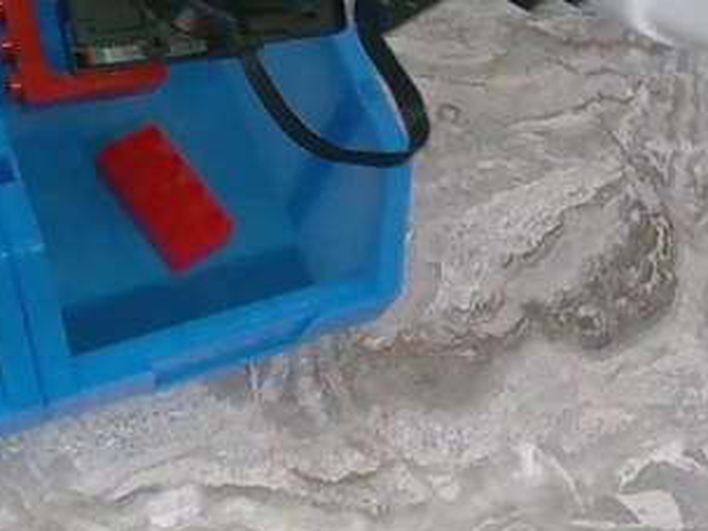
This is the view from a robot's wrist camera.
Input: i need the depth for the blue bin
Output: 36.3 cm.
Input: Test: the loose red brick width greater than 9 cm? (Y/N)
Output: N.
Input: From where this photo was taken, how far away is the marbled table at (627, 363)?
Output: 47.7 cm.
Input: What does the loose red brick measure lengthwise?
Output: 6.9 cm.
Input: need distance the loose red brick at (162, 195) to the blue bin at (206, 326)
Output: 8.3 cm.
